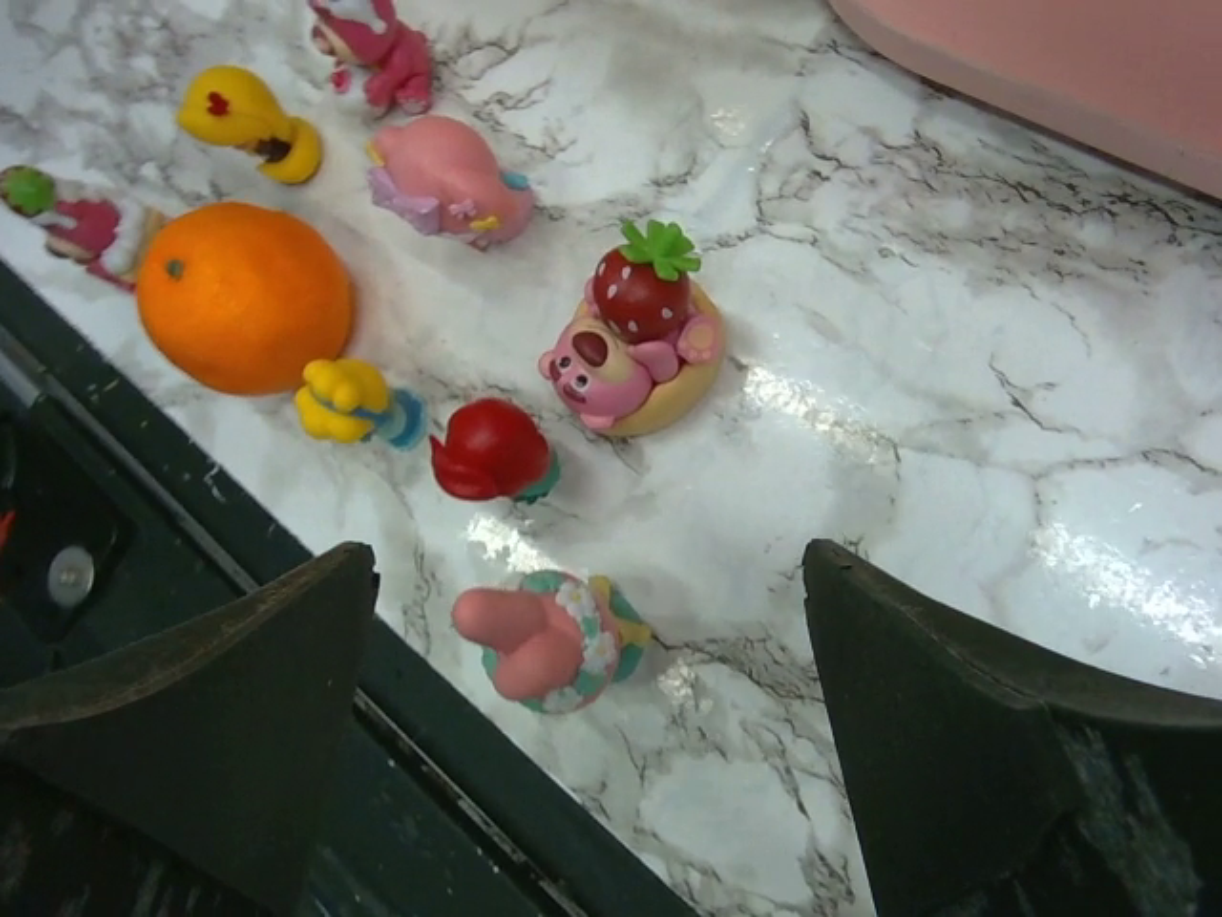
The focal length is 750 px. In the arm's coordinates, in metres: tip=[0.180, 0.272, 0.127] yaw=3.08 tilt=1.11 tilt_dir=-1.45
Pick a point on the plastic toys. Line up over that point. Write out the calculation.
Plastic toys: at (640, 344)
Where the gripper would land: (715, 585)
Error right in the picture ≈ -0.010 m
Error up in the picture ≈ 0.072 m
Picture right, in the arm's axes = (cos(yaw), sin(yaw)) = (cos(3.08), sin(3.08)) = (-0.998, 0.062)
Picture up, in the arm's axes = (-sin(yaw), cos(yaw)) = (-0.062, -0.998)
Move = error right · picture right + error up · picture up = -0.010 · (-0.998, 0.062) + 0.072 · (-0.062, -0.998) = (0.006, -0.072) m
Goal = tip + move = (0.180, 0.272) + (0.006, -0.072) = (0.186, 0.200) m
Length of the move = √(0.006² + (-0.072)²) = 0.072 m
Lined up to begin with (within 0.02 m)? 0.072 ≥ 0.02, so no
